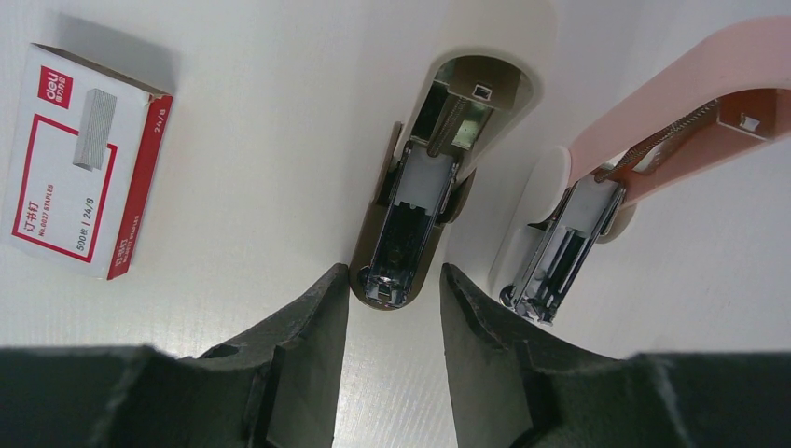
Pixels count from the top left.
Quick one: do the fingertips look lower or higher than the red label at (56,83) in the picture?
lower
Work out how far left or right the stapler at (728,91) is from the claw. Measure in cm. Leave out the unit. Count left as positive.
-6.5
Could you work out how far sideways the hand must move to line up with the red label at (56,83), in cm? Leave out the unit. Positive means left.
10.2
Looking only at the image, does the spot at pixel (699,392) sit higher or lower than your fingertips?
lower
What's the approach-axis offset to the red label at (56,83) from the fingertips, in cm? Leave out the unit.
2.9
